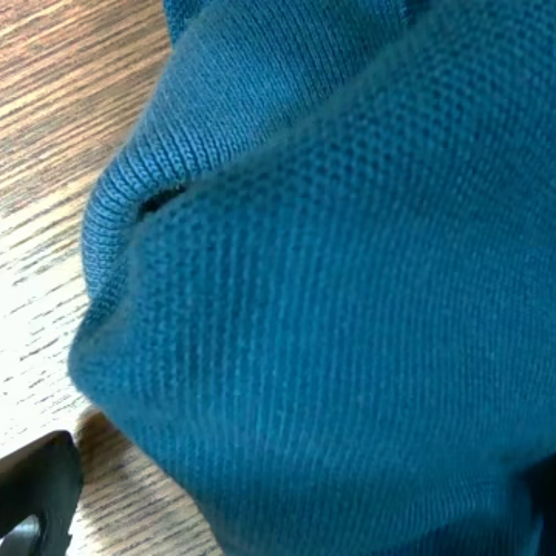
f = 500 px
Prompt: how much do we translate the arm in the plane normal to the approach direction to target the blue fabric seen at (473, 261)
In inches, please. Number only. Positive means right and up.
Response: 0.9, 1.7

